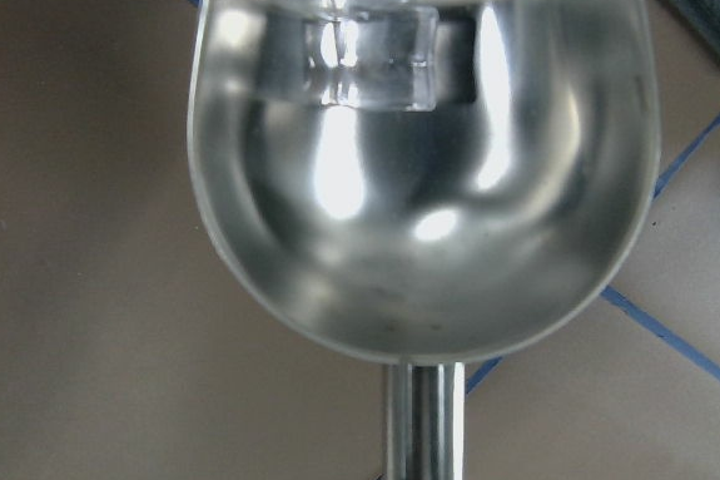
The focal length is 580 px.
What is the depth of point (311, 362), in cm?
38.1
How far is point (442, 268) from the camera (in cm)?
13.3
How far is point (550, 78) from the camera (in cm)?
14.5
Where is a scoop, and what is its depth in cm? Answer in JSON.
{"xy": [422, 124], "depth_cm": 14.7}
